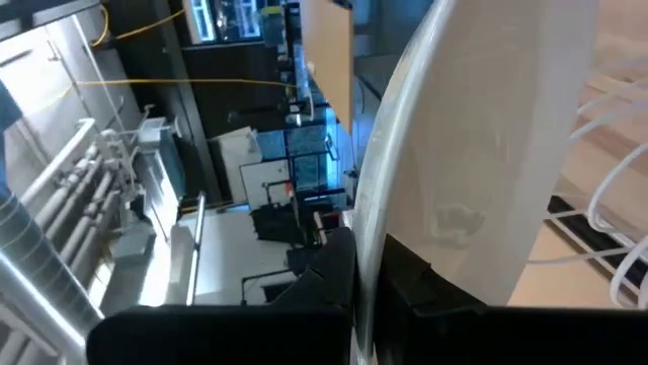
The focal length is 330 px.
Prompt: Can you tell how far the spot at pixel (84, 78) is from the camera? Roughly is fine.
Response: Somewhere near 133 in.

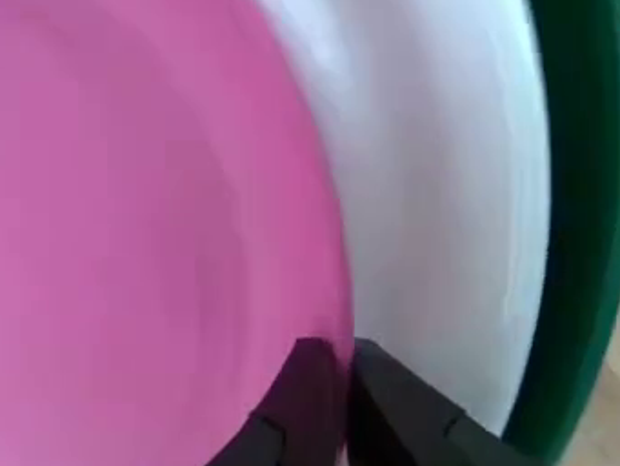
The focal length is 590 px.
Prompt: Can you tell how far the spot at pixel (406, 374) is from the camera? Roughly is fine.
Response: Somewhere near 3 in.

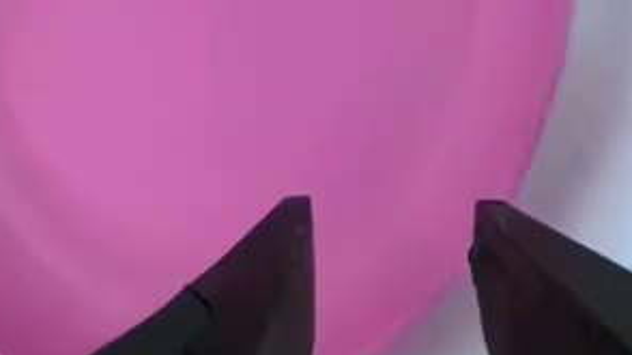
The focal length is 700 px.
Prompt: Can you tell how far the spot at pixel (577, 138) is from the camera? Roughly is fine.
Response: Somewhere near 6 in.

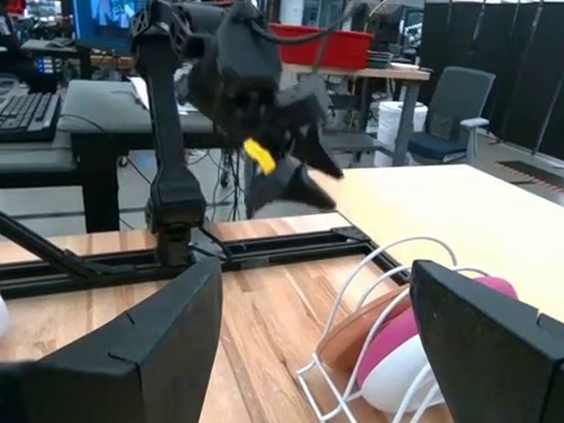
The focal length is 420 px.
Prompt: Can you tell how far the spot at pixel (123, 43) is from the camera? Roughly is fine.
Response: Somewhere near 43 in.

